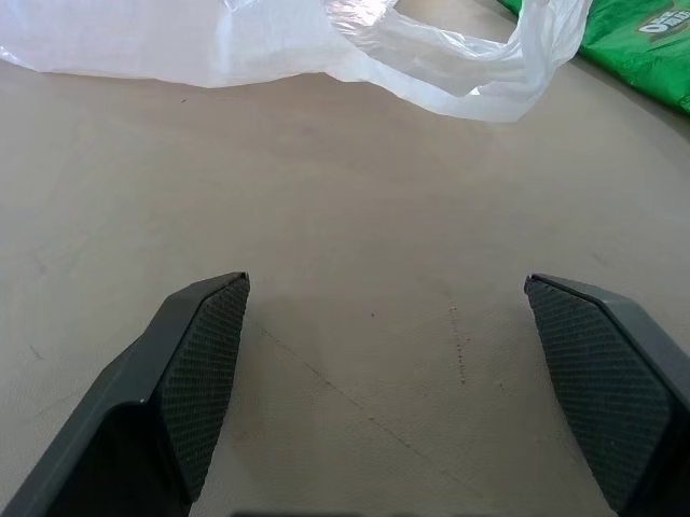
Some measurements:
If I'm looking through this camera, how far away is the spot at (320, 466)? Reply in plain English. The distance between the lens and the spot at (320, 466) is 3 inches.
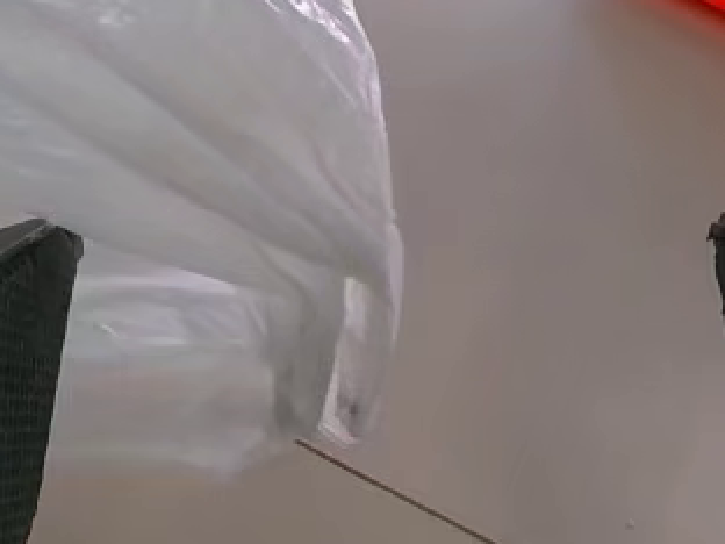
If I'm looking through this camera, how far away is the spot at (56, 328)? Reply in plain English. The distance between the lens and the spot at (56, 328) is 4 inches.
